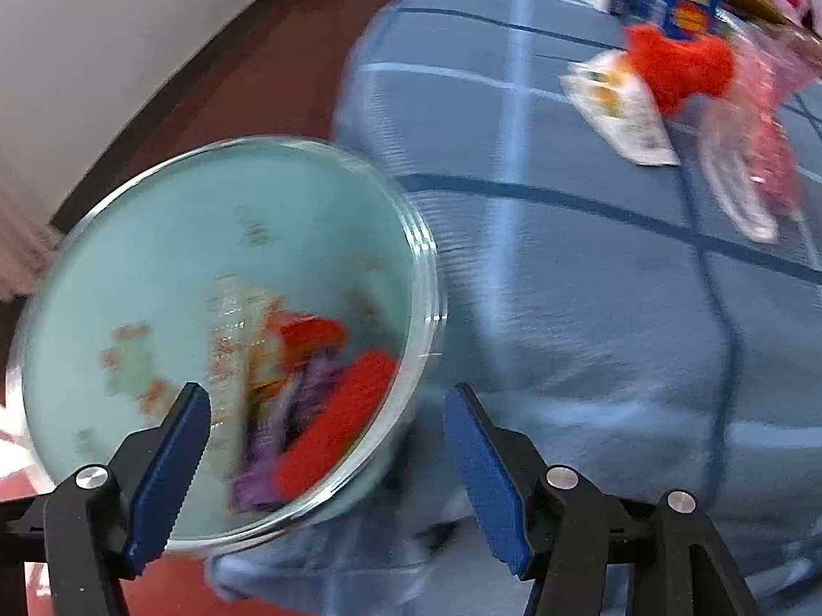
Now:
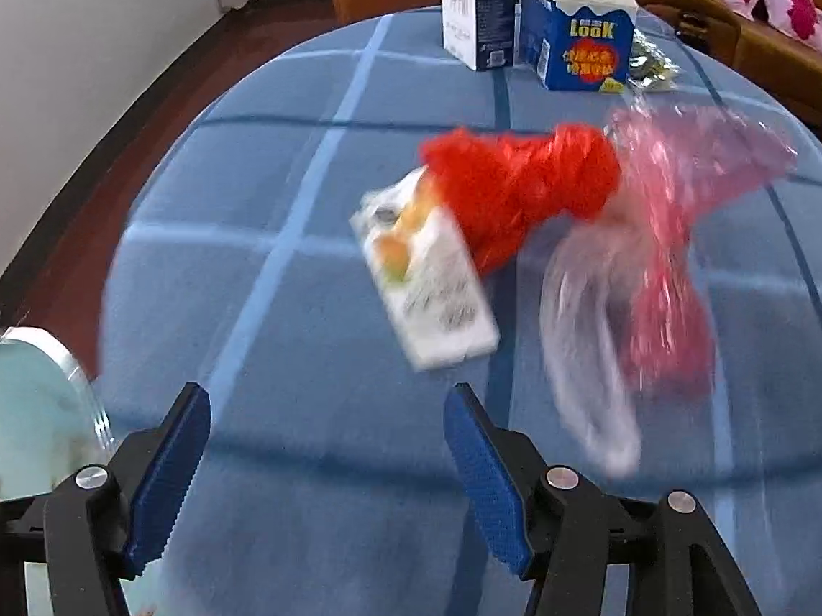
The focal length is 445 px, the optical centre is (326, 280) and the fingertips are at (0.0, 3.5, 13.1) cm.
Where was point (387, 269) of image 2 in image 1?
[603, 105]
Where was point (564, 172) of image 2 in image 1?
[709, 62]
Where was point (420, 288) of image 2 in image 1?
[625, 120]
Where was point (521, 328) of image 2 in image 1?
[687, 158]
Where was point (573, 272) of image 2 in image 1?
[715, 126]
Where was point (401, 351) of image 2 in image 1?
[622, 156]
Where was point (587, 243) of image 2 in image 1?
[719, 110]
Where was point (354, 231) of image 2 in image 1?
[564, 88]
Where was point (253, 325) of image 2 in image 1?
[525, 128]
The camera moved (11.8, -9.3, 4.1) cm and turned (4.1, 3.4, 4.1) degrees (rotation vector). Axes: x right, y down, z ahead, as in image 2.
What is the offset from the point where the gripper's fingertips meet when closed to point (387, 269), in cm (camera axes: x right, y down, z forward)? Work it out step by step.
Match in image 1: (603, 105)
Lens distortion: too large to triangulate
Depth by eye ≈ 18.4 cm
Right of the camera = (x − centre x) × depth / focal length = (387 − 326) × 18.4 / 445 = 2.5 cm
Down from the camera = (y − centre y) × depth / focal length = (269 − 280) × 18.4 / 445 = -0.5 cm
From the fingertips = (right, down, depth) − fingertips = (2.5, -0.5, 18.4) − (0.0, 3.5, 13.1) = (2.5, -4.0, 5.3) cm
Between the fingers? no
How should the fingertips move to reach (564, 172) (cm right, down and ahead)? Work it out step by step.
Match in image 1: (709, 62)
Lens distortion: too large to triangulate
Depth by eye ≈ 14.7 cm
Right of the camera ≈ 9.0 cm
Down from the camera ≈ -4.1 cm
From the fingertips = (right, down, depth) − fingertips = (9.0, -4.1, 14.7) − (0.0, 3.5, 13.1) = (9.0, -7.6, 1.6) cm
Between the fingers? no
